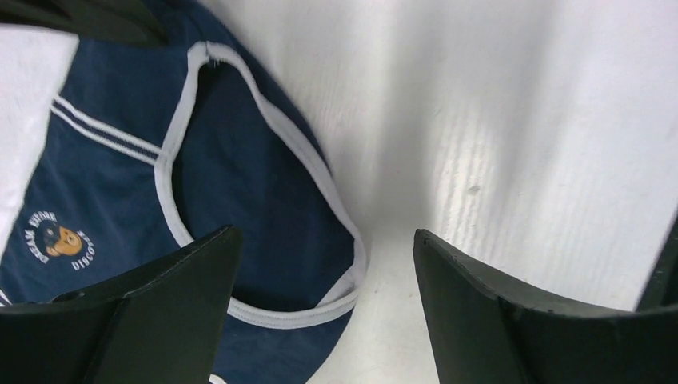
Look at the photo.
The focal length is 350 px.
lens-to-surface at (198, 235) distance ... 19.3 centimetres
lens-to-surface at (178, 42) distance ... 16.4 centimetres
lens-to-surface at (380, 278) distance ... 18.7 centimetres
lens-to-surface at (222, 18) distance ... 16.4 centimetres
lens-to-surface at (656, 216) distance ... 16.2 centimetres
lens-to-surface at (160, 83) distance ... 17.3 centimetres
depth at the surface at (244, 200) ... 18.4 centimetres
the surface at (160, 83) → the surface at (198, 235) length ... 8.2 centimetres
